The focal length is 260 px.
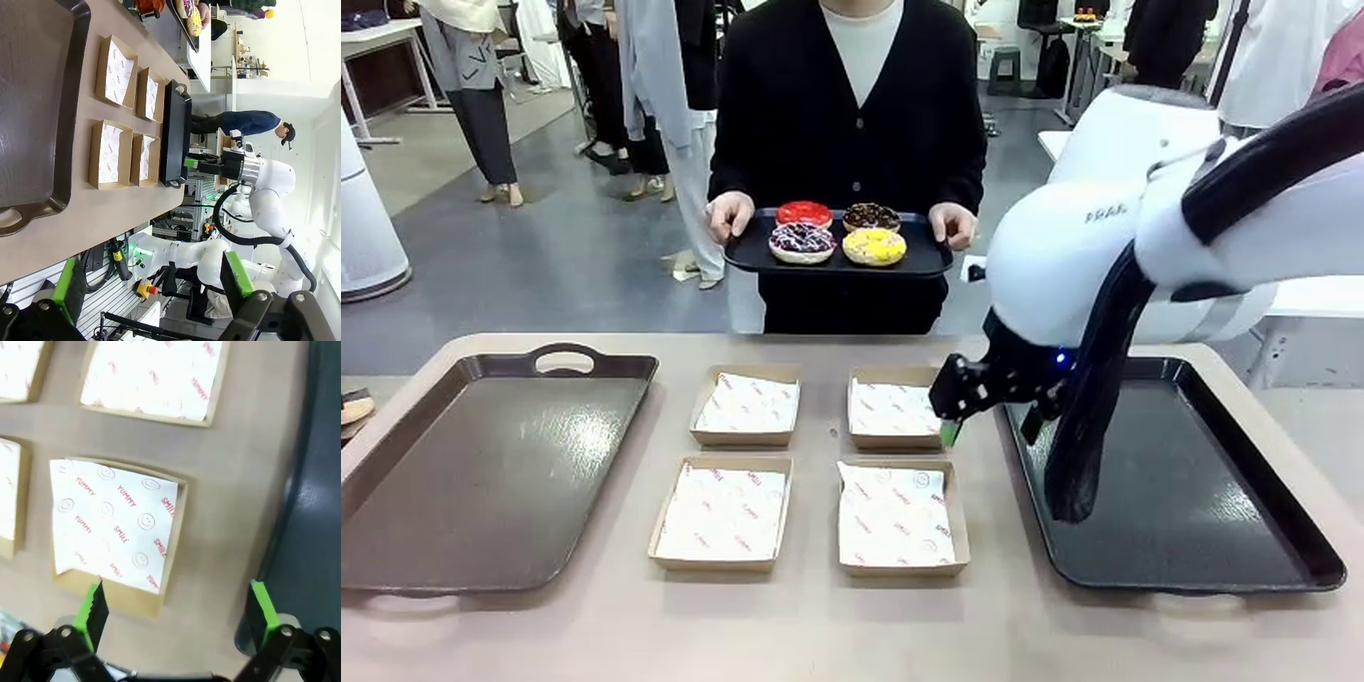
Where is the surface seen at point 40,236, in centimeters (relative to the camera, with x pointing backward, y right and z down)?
(-38.5, -21.8, 11.0)

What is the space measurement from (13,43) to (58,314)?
368mm

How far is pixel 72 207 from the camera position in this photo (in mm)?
467

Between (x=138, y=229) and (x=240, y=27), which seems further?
(x=240, y=27)

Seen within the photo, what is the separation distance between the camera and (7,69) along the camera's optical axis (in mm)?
292

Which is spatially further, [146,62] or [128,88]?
[146,62]

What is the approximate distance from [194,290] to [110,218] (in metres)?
2.622

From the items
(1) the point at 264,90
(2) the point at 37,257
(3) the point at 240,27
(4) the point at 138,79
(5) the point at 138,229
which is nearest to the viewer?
(2) the point at 37,257

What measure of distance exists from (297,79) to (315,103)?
0.533 meters

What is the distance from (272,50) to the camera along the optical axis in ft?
13.749

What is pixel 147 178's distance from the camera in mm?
820

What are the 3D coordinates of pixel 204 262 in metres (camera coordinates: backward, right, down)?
(-0.953, 0.133, 0.356)

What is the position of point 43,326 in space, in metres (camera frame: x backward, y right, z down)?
(-0.074, -0.046, 0.057)

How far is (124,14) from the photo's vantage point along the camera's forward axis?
1.927 feet

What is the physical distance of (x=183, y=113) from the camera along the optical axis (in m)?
1.068

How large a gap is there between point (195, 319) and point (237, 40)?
4.445 metres

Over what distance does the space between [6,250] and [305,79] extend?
189.12 inches

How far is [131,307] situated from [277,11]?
5433 mm

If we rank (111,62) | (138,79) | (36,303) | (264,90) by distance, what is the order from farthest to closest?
1. (264,90)
2. (138,79)
3. (111,62)
4. (36,303)

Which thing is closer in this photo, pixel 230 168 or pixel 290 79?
pixel 230 168

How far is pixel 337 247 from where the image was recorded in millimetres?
3022

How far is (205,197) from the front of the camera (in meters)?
2.781

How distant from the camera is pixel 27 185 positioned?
0.355 m
